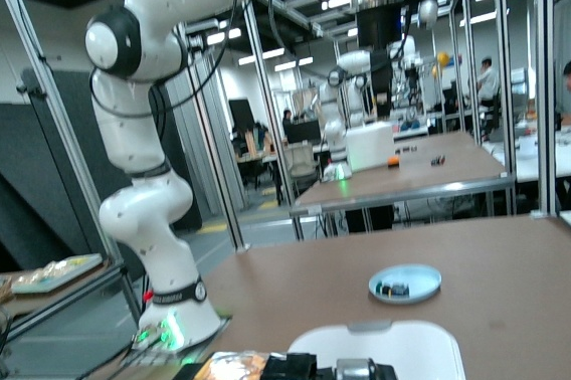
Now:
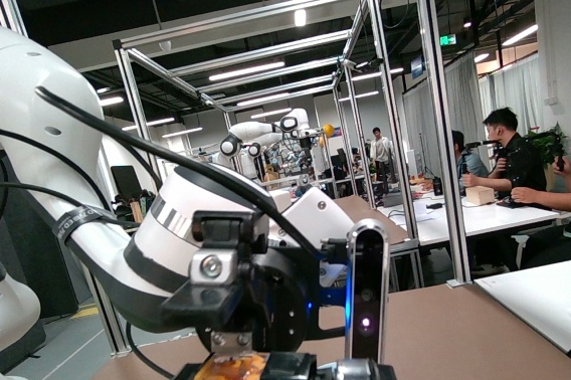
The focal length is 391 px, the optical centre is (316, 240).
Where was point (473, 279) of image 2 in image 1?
[559, 212]
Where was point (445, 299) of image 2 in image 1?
[525, 230]
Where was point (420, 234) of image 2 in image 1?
[519, 170]
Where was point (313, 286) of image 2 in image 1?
moved
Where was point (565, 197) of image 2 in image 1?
out of view
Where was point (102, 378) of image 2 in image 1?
[225, 265]
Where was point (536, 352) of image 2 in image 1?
out of view
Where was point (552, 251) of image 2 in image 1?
out of view
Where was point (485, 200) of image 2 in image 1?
out of view
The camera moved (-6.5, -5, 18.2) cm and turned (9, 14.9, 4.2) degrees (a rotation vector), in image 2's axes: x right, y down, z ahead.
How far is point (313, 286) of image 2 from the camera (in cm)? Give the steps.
Match in image 1: it moved, so can't triangulate
Depth by eye: about 26.7 cm
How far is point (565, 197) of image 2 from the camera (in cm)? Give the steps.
Match in image 1: out of view, so can't triangulate
Depth by eye: about 203.7 cm
